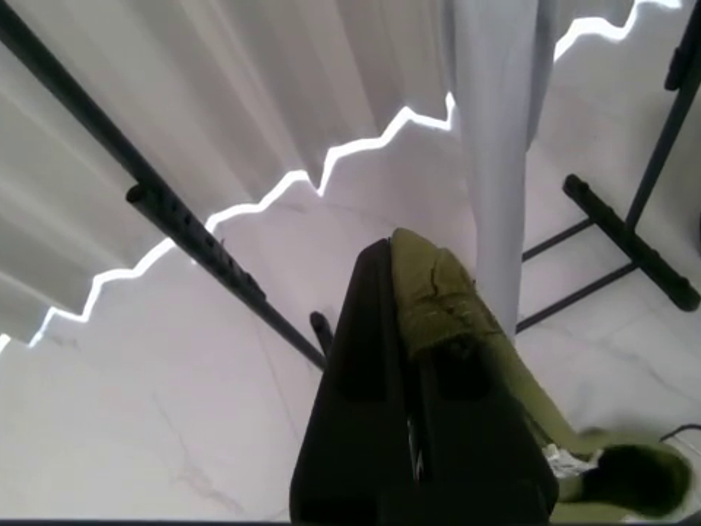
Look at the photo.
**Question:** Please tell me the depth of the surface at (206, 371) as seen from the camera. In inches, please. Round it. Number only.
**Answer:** 45

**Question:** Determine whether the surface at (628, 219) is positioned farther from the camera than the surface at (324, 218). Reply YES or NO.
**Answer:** NO.

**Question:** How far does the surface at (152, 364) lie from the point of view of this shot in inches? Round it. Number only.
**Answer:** 47

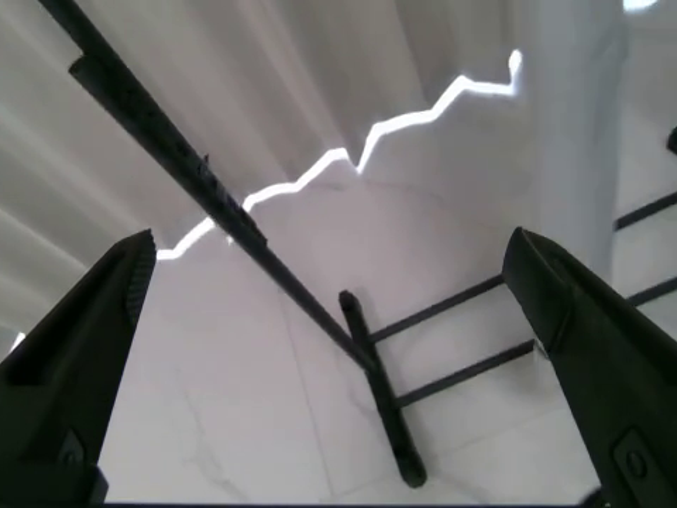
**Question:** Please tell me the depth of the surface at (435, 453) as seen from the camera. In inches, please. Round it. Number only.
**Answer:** 30

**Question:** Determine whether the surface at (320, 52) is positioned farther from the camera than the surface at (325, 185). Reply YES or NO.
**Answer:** NO.

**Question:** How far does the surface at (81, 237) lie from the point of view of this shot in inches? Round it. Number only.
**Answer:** 46

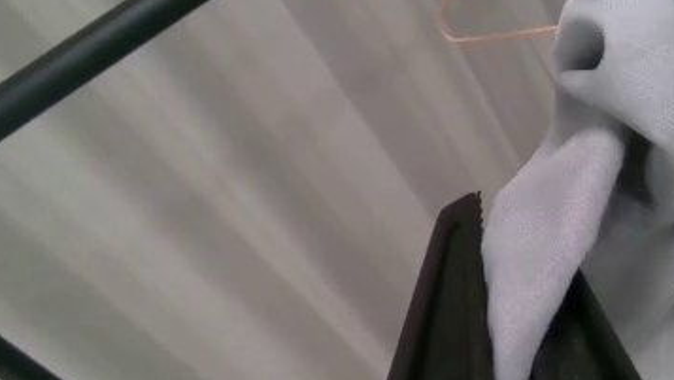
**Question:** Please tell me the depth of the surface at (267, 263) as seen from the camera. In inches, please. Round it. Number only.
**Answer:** 45

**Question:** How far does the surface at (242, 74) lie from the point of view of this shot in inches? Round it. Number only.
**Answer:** 40

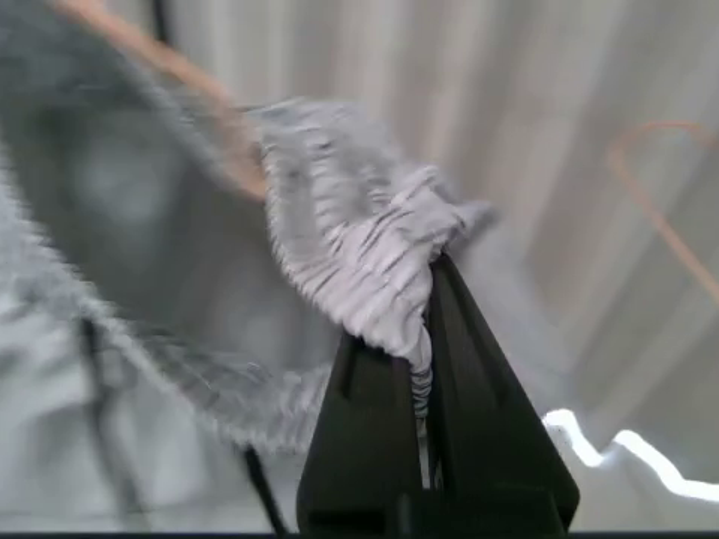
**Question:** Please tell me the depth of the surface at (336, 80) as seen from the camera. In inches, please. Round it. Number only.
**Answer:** 42

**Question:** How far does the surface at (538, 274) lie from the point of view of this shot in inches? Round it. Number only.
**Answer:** 42

